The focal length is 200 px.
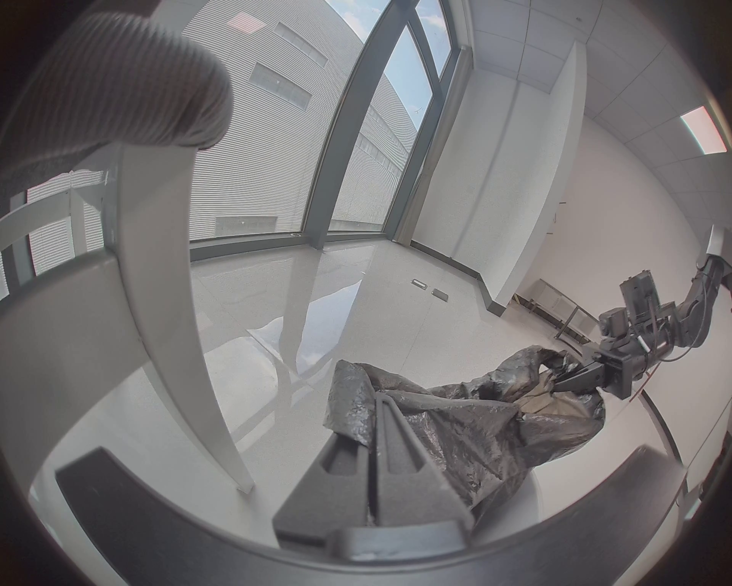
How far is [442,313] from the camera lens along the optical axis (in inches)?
42.57

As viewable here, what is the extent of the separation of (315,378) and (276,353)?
126 millimetres

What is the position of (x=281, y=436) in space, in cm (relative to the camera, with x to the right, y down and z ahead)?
(-16.1, 27.6, 31.3)

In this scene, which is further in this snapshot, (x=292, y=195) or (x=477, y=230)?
(x=477, y=230)

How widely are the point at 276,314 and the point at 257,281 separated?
0.208 m

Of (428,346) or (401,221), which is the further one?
(401,221)

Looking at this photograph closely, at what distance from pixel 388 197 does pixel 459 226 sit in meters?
1.011

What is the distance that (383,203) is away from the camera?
2.170m

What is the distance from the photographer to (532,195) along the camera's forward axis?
4.475ft

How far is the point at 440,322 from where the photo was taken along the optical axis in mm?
968

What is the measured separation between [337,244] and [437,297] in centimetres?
84.5

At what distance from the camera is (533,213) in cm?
122.7

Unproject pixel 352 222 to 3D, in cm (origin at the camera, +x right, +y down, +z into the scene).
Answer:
(-11.6, -67.4, 182.1)

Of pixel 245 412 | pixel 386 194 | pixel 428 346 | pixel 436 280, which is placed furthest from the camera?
pixel 386 194

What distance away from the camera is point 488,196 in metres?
2.106

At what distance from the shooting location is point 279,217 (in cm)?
106.1

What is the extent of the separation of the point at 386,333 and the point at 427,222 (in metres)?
2.249

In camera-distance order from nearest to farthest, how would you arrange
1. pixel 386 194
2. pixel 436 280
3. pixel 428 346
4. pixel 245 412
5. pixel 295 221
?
pixel 245 412
pixel 428 346
pixel 295 221
pixel 436 280
pixel 386 194

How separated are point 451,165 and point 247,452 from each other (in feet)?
9.939

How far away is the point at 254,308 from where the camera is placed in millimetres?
590

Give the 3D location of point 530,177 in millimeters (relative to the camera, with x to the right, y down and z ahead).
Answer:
(1805, -1270, 1559)

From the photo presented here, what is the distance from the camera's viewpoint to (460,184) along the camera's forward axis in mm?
2202

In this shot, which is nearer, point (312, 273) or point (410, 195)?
point (312, 273)
